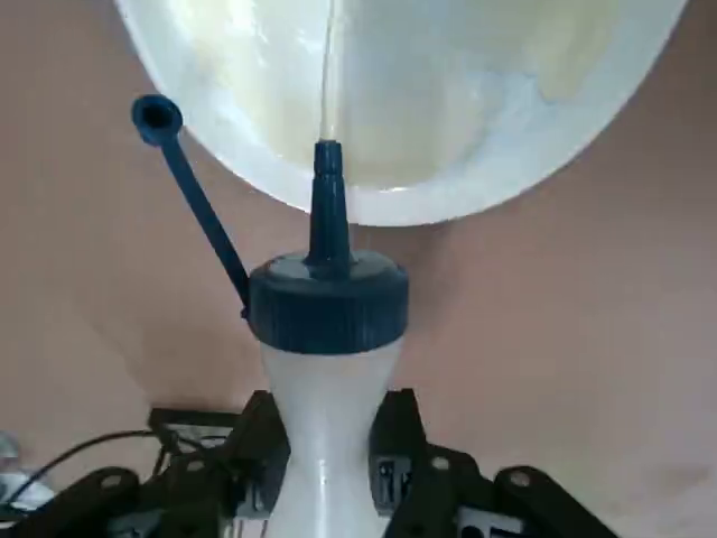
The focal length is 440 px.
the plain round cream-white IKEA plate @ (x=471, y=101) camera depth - 18.0 cm.
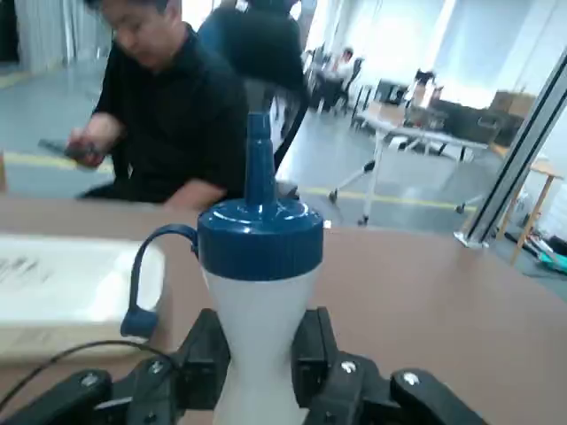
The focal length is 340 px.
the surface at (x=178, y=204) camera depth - 88.5 cm.
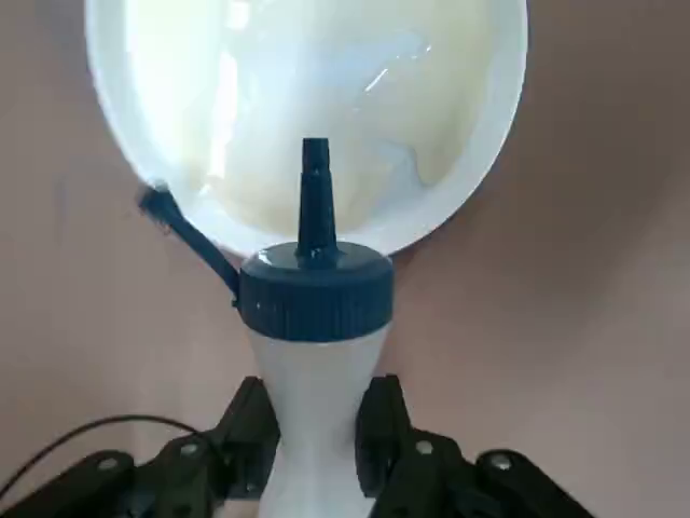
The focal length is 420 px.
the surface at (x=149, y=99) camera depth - 18.8 cm.
